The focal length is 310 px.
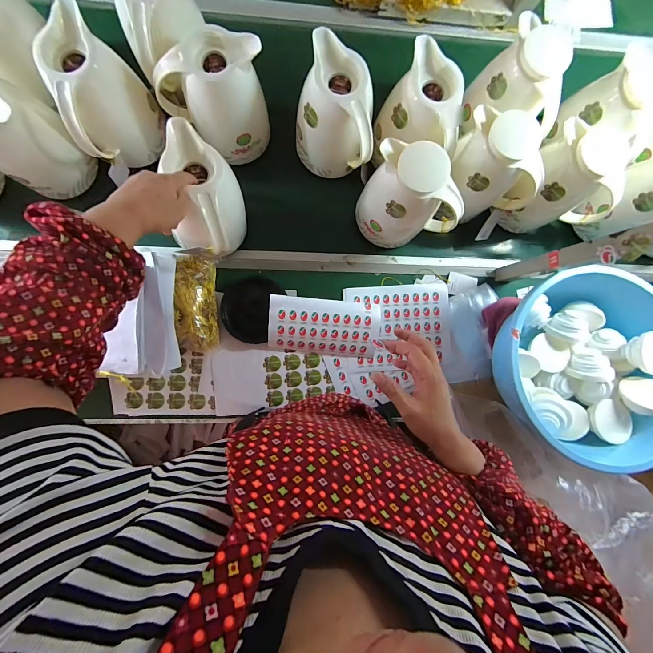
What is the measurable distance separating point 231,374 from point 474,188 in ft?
1.96

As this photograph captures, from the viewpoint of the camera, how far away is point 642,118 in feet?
1.83

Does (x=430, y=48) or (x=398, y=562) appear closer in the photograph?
(x=398, y=562)

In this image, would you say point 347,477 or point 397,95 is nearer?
point 347,477

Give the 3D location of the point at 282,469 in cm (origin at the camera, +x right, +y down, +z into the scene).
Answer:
(-4.0, 12.8, 27.8)

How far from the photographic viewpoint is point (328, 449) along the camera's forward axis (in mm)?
304

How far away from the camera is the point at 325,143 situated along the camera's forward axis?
582 mm

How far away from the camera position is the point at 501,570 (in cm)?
25.2

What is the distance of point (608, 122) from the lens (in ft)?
1.91

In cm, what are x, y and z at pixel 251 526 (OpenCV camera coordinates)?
(-5.2, 14.0, 21.8)

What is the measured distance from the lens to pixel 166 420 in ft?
2.12

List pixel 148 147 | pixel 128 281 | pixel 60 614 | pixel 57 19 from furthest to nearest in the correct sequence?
pixel 148 147 > pixel 57 19 > pixel 128 281 > pixel 60 614

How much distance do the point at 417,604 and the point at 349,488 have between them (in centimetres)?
9.1

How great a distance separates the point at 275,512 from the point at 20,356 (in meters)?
0.25

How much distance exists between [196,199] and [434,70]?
452 millimetres

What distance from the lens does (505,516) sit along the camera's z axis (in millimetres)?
323

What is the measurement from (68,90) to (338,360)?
0.63 meters

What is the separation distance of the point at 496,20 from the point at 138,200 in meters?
0.88

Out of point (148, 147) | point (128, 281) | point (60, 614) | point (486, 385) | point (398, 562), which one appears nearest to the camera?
point (60, 614)

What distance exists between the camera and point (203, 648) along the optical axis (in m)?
0.16

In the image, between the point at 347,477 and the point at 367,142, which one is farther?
the point at 367,142

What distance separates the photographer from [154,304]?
540 millimetres

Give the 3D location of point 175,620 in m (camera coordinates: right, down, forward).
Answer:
(-0.081, 0.159, 0.168)
